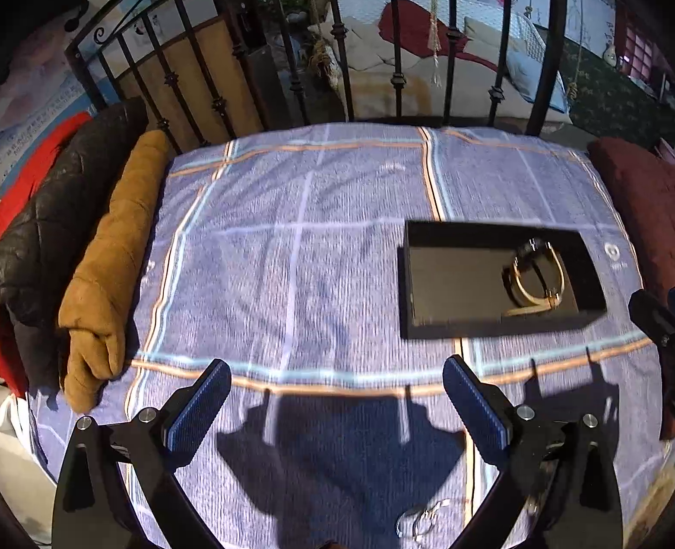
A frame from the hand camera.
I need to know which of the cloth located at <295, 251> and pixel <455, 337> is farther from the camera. The more distant is the cloth located at <295, 251>.
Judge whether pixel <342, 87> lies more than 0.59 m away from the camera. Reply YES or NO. YES
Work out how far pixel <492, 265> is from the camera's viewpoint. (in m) Its depth is about 0.23 m.
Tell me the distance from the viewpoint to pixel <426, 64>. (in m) It's roughly 0.88 m from the lens.
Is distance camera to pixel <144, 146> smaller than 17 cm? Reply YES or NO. NO
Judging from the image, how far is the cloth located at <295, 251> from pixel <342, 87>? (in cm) Looks like 91 cm.
